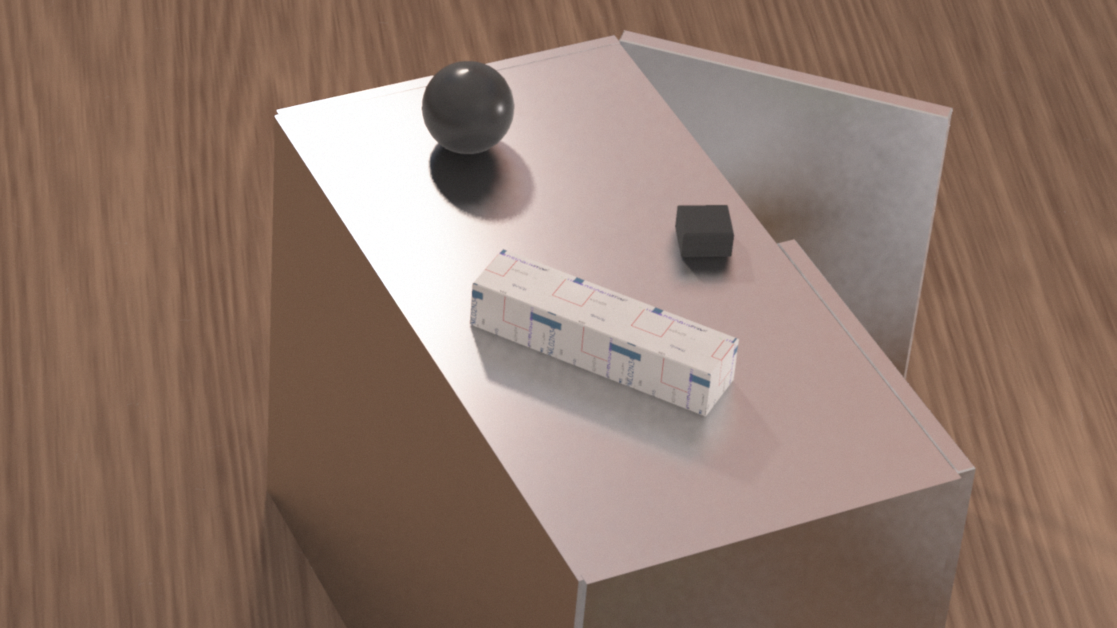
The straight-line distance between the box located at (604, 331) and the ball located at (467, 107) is 0.24 metres.
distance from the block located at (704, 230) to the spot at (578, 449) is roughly 0.23 metres
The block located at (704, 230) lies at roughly 2.52 metres from the camera.
